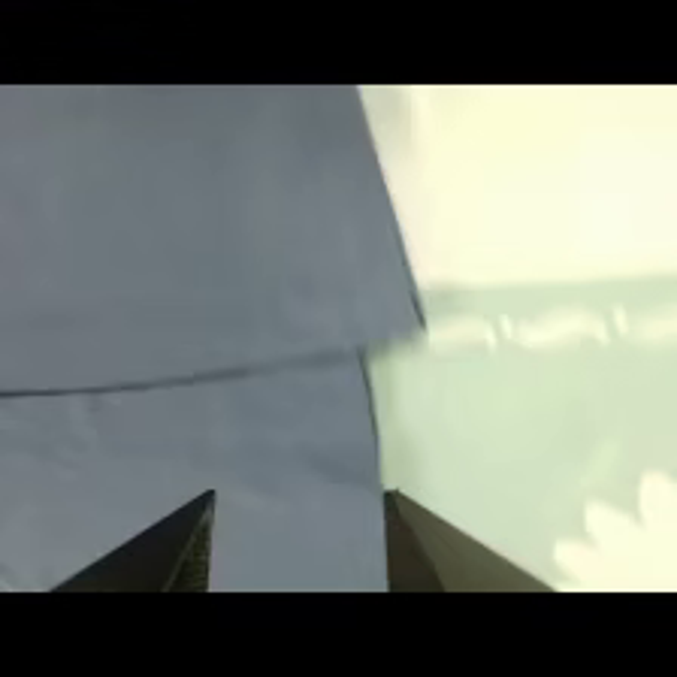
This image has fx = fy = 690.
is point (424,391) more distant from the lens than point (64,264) no
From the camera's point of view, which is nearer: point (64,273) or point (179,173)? point (179,173)
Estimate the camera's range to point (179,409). 314 mm
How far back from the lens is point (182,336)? 298 mm
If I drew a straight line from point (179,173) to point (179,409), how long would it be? 105 mm
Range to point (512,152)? 217 mm
